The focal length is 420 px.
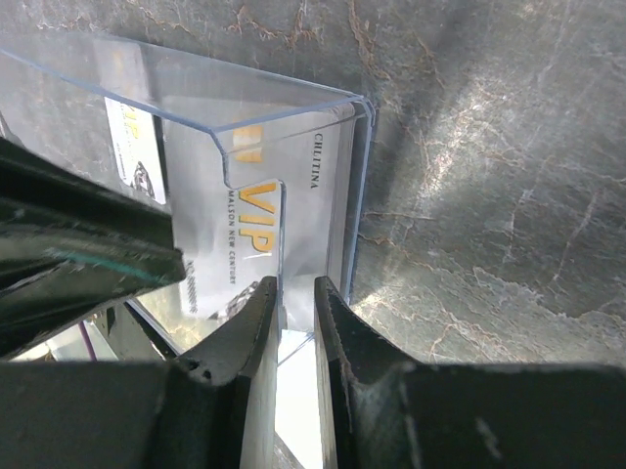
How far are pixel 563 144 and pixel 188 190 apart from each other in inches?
4.38

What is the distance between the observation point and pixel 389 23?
124 mm

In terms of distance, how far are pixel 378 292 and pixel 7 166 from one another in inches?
5.07

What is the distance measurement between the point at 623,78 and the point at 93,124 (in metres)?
0.314

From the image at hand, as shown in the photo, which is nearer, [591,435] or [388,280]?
[591,435]

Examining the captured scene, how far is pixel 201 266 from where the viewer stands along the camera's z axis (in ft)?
0.515

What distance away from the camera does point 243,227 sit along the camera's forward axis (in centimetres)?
15.4

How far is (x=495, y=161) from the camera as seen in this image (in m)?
0.117

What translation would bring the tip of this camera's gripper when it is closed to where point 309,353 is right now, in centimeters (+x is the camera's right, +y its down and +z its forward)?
(0.4, 4.2, 6.1)

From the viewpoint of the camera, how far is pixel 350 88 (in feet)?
0.463

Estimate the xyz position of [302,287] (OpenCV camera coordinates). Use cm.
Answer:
(-0.4, 2.1, 16.7)

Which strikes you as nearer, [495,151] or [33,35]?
[495,151]

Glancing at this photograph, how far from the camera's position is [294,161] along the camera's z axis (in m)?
0.144

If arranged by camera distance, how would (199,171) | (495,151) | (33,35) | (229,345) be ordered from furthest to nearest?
(33,35), (199,171), (495,151), (229,345)

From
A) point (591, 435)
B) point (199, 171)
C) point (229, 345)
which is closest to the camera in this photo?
point (591, 435)

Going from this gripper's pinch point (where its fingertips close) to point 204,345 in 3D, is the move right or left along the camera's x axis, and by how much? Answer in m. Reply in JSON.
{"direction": "left", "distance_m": 0.017}

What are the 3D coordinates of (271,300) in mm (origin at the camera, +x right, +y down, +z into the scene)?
(-12, 18, 118)

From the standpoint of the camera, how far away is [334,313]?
106 millimetres

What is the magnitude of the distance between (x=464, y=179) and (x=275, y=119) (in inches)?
2.48

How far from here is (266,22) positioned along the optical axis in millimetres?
156

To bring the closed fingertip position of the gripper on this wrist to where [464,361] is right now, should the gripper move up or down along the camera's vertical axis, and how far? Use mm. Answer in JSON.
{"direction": "down", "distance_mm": 27}

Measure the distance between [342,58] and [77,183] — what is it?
0.093 meters

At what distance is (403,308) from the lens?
0.159 metres

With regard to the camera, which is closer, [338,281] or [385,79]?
[385,79]

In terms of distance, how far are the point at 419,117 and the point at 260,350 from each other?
85mm

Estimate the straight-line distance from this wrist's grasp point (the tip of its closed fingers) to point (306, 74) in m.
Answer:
0.075

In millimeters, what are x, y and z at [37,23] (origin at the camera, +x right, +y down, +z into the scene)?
(-208, -160, 311)
